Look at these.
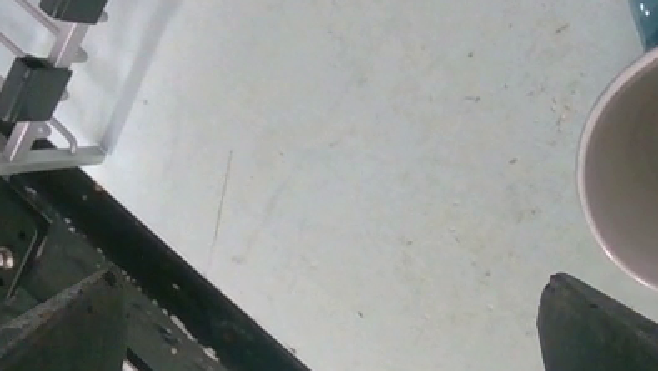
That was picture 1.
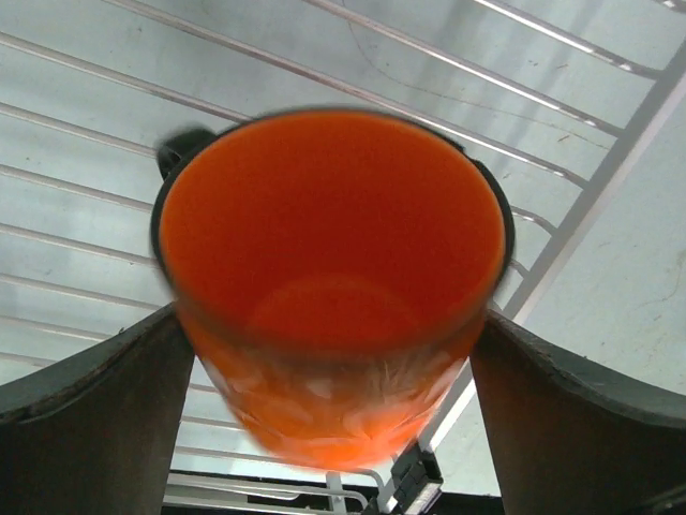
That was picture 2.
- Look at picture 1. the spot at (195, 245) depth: 41 centimeters
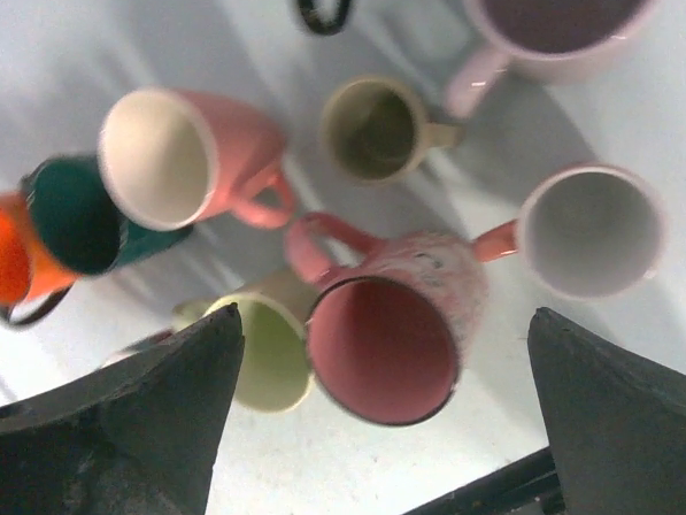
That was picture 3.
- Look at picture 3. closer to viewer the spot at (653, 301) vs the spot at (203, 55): the spot at (653, 301)
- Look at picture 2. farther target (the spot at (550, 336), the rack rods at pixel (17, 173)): the spot at (550, 336)
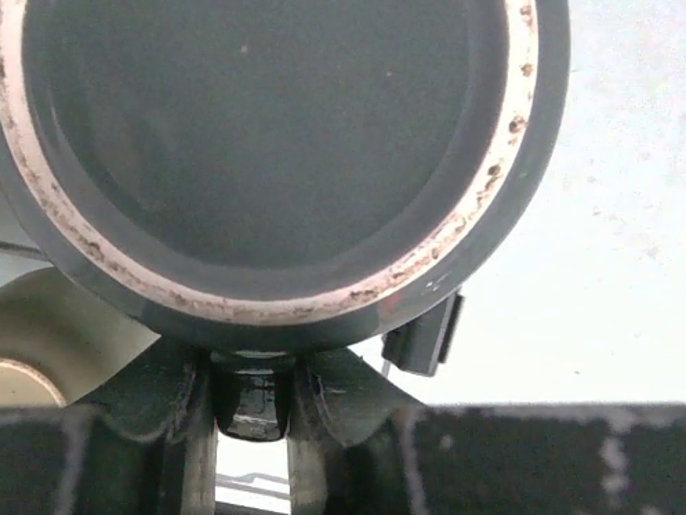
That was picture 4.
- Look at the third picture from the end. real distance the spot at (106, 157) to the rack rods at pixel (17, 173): 4 centimeters
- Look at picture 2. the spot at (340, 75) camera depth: 21 centimeters
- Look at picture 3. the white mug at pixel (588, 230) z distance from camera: 29 centimeters
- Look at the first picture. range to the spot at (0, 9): 45 centimeters
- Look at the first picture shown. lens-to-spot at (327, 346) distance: 39 centimeters
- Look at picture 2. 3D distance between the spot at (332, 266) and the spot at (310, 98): 10 centimeters
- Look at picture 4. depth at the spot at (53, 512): 3 centimeters
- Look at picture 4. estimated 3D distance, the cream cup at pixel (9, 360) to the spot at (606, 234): 23 centimeters
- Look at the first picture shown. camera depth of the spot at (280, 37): 37 centimeters
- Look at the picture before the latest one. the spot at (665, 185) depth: 29 centimeters
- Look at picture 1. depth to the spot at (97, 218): 45 centimeters
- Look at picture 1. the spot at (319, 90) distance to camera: 37 centimeters
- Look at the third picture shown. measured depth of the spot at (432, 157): 34 centimeters
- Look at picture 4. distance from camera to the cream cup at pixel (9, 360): 14 centimeters
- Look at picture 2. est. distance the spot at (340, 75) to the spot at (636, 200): 19 centimeters
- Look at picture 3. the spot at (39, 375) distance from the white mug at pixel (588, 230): 58 centimeters
